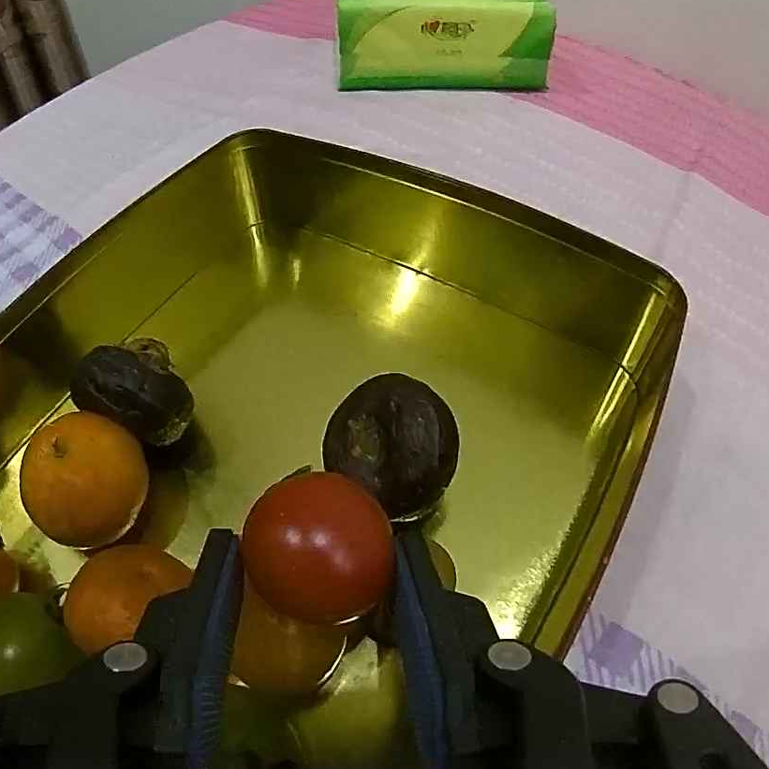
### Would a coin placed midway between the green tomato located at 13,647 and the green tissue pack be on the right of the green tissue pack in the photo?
no

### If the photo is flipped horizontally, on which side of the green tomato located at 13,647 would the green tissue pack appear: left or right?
left

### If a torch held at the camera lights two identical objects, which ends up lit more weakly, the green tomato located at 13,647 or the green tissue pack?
the green tissue pack

